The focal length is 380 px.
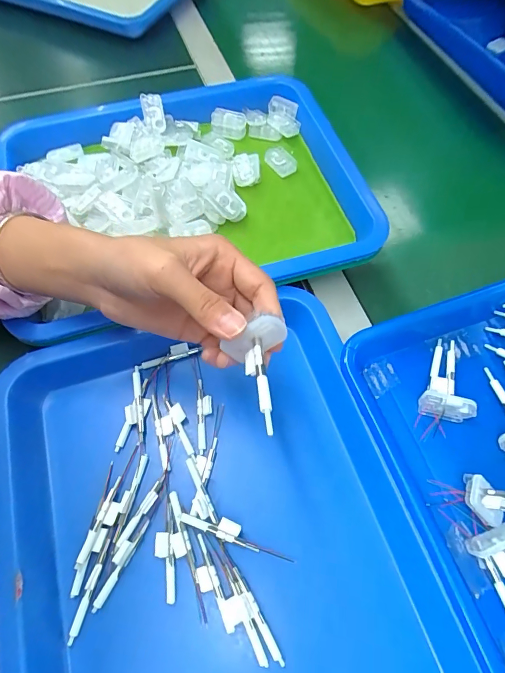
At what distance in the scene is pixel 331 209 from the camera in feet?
1.246

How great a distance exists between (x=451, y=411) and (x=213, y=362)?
18.2 cm

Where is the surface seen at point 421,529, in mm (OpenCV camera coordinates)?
(107, 122, 238)

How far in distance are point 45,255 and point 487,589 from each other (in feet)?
1.163

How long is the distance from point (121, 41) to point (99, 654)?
0.724m

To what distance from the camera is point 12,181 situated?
273mm

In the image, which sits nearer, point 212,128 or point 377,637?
point 377,637

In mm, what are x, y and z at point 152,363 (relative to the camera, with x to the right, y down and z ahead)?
(-84, 23, 318)

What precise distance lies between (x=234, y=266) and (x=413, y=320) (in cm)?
16.0

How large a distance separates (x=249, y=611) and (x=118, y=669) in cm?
8.7

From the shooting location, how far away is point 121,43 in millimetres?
578

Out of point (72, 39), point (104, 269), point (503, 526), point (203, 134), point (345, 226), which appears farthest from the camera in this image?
point (72, 39)

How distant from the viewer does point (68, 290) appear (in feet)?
0.822

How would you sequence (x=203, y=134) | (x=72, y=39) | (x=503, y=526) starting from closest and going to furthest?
(x=503, y=526)
(x=203, y=134)
(x=72, y=39)

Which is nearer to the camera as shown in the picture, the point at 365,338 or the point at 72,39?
the point at 365,338

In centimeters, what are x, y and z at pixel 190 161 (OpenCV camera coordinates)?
(-6.4, -18.2, 40.1)

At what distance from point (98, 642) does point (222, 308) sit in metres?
0.223

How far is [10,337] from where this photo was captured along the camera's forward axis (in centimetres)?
34.6

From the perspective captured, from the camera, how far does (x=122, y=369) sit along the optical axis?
314 millimetres

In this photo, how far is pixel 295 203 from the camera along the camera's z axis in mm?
383

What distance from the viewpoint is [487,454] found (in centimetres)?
27.4

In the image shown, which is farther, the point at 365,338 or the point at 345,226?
the point at 345,226

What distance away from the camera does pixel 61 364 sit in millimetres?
298
